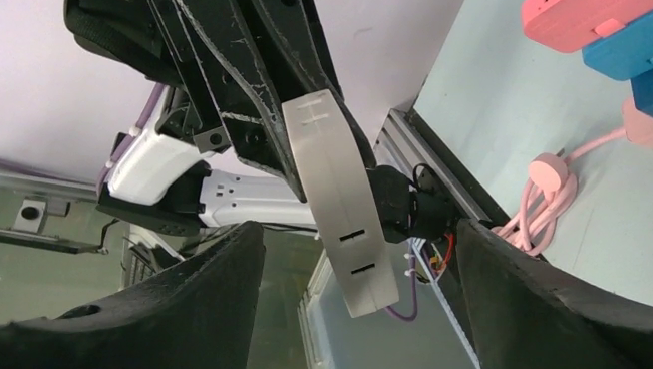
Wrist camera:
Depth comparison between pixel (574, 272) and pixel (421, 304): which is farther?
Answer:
pixel (421, 304)
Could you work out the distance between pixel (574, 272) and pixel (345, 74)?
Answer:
approx. 52.8 centimetres
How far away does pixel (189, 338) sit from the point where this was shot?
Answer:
approx. 8.2 centimetres
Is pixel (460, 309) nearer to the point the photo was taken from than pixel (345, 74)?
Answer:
yep
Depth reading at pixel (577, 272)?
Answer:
approx. 40.3 centimetres
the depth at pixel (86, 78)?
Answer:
approx. 69.7 centimetres
